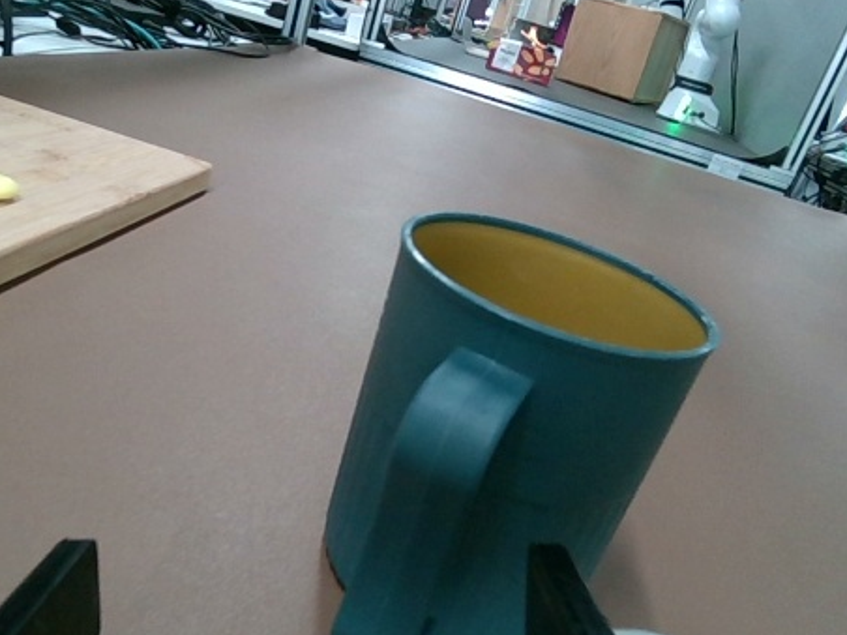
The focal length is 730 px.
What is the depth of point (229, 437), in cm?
24.2
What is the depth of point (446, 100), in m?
1.30
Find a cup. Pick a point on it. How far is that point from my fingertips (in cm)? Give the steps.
Where the fingertips would meet: at (316, 557), depth ~ 16.4 cm
Cup: at (536, 360), depth ~ 14.0 cm
Ahead = object depth - fingertip depth = 14.0 - 16.4 = -2.4 cm
Right of the fingertips ~ 4.4 cm
Down from the fingertips ~ -4.7 cm
Straight-line distance = sqrt(ahead**2 + right**2 + down**2) = sqrt((-2.4)**2 + 4.4**2 + (-4.7)**2) = 6.9 cm
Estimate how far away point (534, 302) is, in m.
0.21
